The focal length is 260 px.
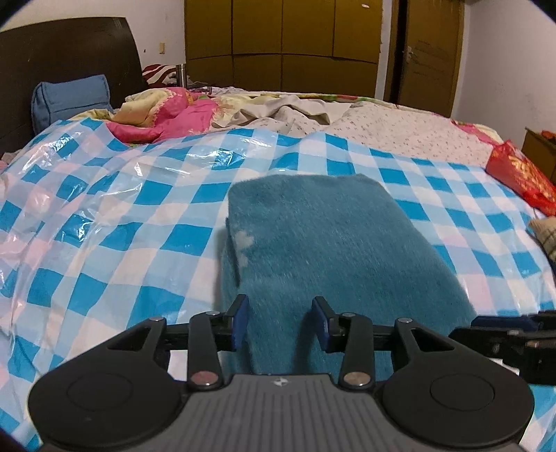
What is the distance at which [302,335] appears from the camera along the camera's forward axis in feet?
0.513

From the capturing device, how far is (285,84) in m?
1.874

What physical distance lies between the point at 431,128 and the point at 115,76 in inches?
53.63

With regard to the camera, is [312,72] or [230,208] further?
[312,72]

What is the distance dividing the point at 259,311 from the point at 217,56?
2.269 meters

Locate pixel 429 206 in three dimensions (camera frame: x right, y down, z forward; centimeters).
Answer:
(25.8, -6.2, 39.5)

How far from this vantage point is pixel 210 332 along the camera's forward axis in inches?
3.33

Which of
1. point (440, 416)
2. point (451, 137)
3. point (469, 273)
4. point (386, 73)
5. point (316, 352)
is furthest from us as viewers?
point (386, 73)

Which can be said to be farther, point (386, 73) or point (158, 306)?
point (386, 73)

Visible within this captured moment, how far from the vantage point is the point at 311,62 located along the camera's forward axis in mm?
1733

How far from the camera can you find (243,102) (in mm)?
896

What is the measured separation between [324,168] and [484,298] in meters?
0.345

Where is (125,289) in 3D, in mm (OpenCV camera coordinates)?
(-172, 52, 247)

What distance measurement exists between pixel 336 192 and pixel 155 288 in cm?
22.4

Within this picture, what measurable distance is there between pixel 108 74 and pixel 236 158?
0.918 metres

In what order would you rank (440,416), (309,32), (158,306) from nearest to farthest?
(440,416) → (158,306) → (309,32)

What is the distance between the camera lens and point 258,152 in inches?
19.46

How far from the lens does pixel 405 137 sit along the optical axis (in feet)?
2.263

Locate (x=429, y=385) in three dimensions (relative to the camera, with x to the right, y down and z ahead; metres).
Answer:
(0.037, 0.035, 0.049)

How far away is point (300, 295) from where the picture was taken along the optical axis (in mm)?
177

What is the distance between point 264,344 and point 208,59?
2.318m

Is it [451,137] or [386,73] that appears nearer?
[451,137]

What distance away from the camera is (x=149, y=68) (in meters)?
1.123
